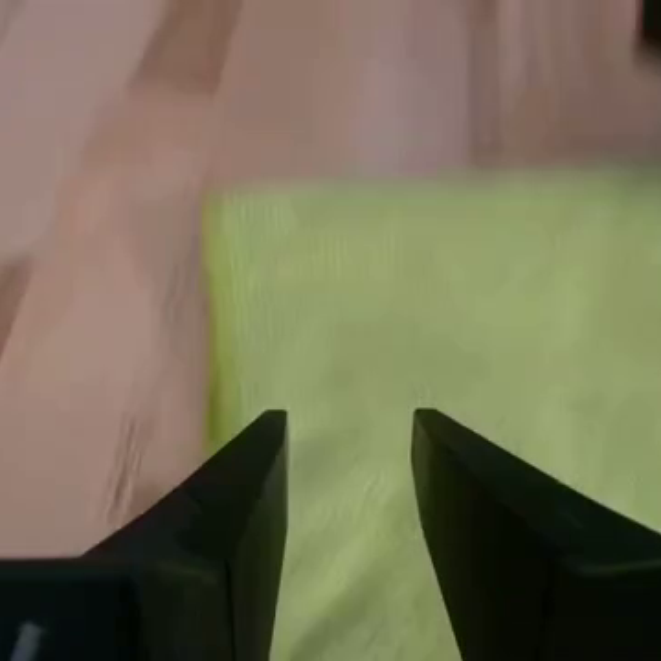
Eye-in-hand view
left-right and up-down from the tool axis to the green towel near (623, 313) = 3.2 inches right and 0.2 inches up
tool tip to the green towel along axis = 2.2 inches
